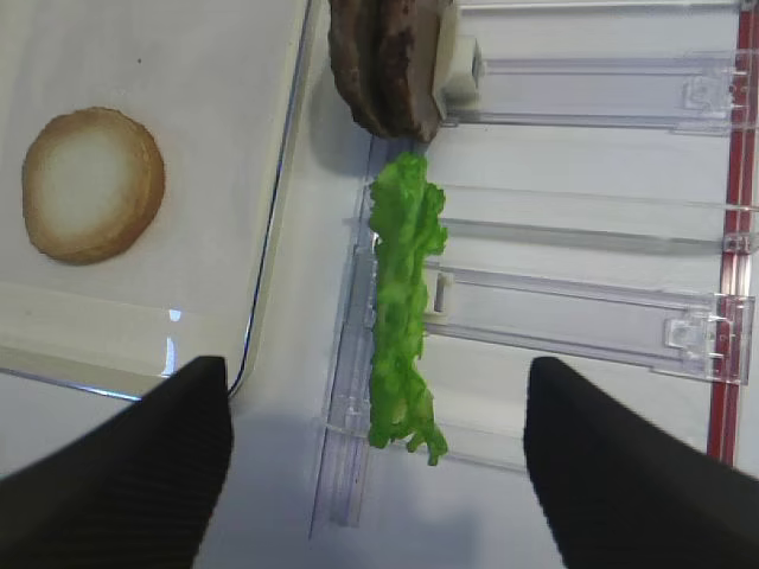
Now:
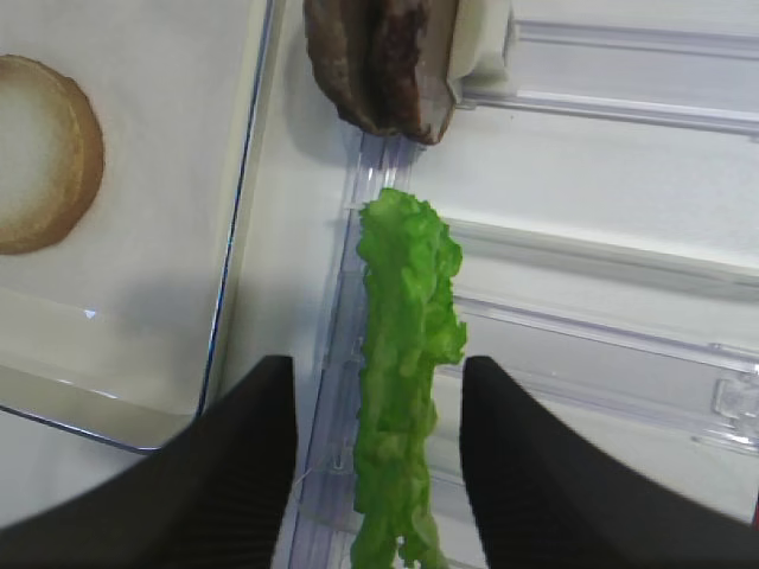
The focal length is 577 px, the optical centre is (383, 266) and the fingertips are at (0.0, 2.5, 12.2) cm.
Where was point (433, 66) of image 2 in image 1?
[421, 83]
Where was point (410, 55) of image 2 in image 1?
[403, 62]
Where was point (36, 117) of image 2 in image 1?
[113, 151]
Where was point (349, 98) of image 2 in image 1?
[360, 99]
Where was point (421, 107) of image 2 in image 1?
[413, 104]
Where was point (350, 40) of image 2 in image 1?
[361, 56]
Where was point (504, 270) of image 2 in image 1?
[488, 246]
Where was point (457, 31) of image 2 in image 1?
[437, 56]
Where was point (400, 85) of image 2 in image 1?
[396, 84]
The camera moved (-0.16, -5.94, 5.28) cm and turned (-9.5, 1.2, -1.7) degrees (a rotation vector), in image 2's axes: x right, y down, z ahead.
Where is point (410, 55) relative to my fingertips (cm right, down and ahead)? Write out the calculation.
In image 1: (403, 62)
Lens distortion: small
With the camera's turn undone = (403, 62) rotated by (9.5, -1.2, 1.7) degrees = (400, -53)
Shift in y = -53 - 55 = -108 px
Pixels from centre = -53 - 266 = -319 px
Depth = (focal length * move down - pixels from centre * move ahead) / shift = (577 * (-5.94) - (-319) * 5.28) / (-108) = (-3427.38 - (-1684.32)) / (-108) = -1743.06 / (-108) = 16.1 cm
Right of the camera = (x - centre x) * depth / focal length = (410 - 383) * 16.1 / 577 = 0.8 cm
Down from the camera = (y - centre y) * depth / focal length = (55 - 266) * 16.1 / 577 = -5.9 cm
From the fingertips = (right, down, depth) - fingertips = (0.8, -5.9, 16.1) - (0.0, 2.5, 12.2) = (0.8, -8.4, 3.9) cm
If I closed now, would that point be between the fingertips? no
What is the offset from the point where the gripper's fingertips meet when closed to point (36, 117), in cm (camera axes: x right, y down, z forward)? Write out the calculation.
In image 1: (113, 151)
Lens distortion: small
With the camera's turn undone = (113, 151) rotated by (9.5, -1.2, 1.7) degrees = (89, 36)
Shift in y = 36 - 117 = -81 px
Pixels from centre = 36 - 266 = -230 px
Depth = (focal length * move down - pixels from centre * move ahead) / shift = (577 * (-5.94) - (-230) * 5.28) / (-81) = (-3427.38 - (-1214.4)) / (-81) = -2212.98 / (-81) = 27.3 cm
Right of the camera ~ -16.2 cm
Down from the camera ~ -7.0 cm
From the fingertips = (right, down, depth) - fingertips = (-16.2, -7.0, 27.3) - (0.0, 2.5, 12.2) = (-16.2, -9.5, 15.1) cm
If I closed now, would that point be between the fingertips? no
